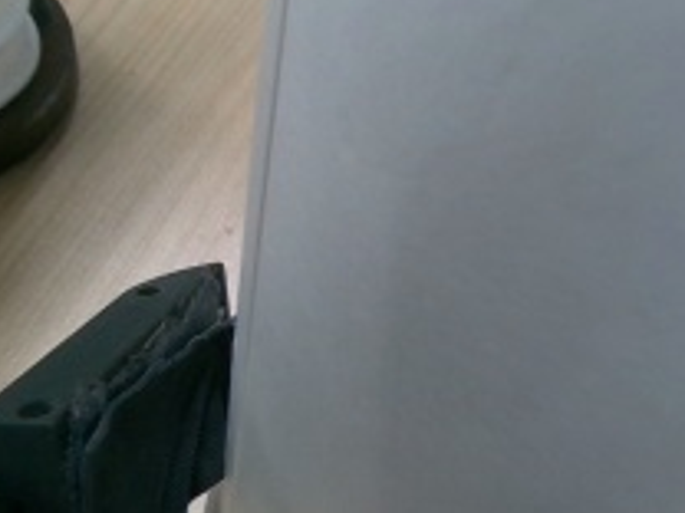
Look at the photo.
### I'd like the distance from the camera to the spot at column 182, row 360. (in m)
Looks like 0.081 meters.

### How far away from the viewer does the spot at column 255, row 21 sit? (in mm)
Roughly 274 millimeters from the viewpoint.

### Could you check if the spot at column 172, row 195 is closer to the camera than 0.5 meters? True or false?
True.

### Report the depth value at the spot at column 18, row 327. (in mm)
The depth is 192 millimeters.

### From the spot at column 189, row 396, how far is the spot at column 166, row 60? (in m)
I'd say 0.195 meters.

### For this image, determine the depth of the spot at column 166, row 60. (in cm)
Estimated at 25.5 centimeters.

